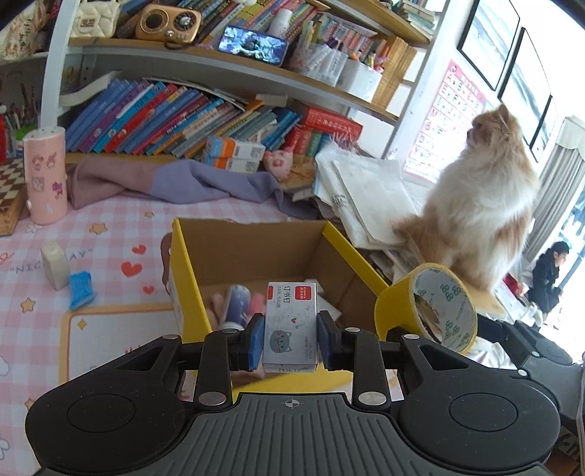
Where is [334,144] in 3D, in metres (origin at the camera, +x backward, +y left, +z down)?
(-0.626, -0.099, -0.263)

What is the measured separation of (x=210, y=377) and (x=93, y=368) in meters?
0.27

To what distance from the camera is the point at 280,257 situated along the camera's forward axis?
1.388 ft

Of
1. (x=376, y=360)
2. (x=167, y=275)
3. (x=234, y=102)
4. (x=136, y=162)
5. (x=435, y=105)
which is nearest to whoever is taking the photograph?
(x=376, y=360)

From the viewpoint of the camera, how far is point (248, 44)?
473mm

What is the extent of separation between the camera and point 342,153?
26.96 inches

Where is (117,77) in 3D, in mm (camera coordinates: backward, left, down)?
(-484, 452, -449)

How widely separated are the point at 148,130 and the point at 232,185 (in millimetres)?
261

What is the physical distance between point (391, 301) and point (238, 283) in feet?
0.90

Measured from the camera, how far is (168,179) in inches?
20.17

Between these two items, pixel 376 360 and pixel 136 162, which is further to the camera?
pixel 136 162

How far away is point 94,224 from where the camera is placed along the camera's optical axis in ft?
1.29

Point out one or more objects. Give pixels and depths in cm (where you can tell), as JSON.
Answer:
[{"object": "cat", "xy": [479, 205], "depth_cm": 37.0}, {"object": "open carton", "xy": [186, 289], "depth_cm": 25.2}, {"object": "cup", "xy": [45, 175]}, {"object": "staple box", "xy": [290, 325], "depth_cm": 14.2}]

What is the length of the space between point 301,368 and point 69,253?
40.9 centimetres

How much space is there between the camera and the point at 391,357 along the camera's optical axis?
0.298ft

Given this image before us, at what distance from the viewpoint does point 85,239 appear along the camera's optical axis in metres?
0.36

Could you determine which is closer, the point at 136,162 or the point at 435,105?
the point at 136,162

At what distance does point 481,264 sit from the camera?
17.28 inches
